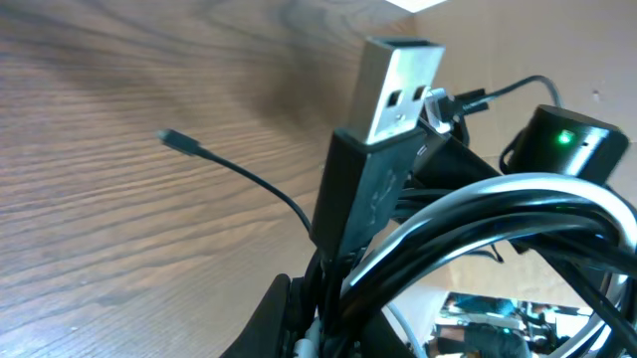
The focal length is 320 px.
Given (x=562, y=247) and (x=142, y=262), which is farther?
(x=142, y=262)

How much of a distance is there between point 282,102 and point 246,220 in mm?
162

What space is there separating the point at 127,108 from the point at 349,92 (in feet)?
1.240

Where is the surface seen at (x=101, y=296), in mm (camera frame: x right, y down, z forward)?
(-168, 90, 245)

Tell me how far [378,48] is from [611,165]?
285 mm

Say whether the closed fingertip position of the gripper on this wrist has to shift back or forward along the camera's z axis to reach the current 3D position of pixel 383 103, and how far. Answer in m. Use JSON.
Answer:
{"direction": "back", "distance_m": 0.031}

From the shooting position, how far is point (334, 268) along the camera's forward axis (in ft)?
0.260

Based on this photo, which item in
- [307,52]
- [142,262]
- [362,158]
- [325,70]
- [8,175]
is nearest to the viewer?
[362,158]

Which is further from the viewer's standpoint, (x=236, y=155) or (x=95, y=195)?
(x=236, y=155)

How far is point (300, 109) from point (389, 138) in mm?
395

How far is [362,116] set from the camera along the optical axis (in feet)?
0.216

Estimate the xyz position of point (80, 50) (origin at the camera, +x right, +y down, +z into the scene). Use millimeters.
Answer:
(-184, -99, 244)

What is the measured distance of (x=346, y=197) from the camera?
7.1 centimetres

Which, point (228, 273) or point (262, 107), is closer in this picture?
point (228, 273)

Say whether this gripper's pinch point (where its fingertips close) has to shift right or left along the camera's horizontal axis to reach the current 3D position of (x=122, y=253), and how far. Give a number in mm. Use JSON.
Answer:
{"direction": "left", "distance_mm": 159}

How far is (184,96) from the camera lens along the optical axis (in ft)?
1.024

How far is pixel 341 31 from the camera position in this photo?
22.06 inches

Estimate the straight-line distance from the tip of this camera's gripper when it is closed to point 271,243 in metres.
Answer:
0.307

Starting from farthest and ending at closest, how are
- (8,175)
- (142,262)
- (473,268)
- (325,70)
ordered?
(473,268) > (325,70) > (142,262) > (8,175)

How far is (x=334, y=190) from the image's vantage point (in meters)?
0.072

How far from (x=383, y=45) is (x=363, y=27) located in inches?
24.96

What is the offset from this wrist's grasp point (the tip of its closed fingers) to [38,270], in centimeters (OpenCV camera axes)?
(-19.0, 2.8, 12.1)

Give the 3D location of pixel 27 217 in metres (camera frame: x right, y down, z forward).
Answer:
(-0.196, 0.025, 0.214)

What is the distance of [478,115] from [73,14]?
838 millimetres

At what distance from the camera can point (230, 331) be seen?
1.107ft

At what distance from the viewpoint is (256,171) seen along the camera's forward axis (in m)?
0.381

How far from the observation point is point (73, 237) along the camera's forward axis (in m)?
0.234
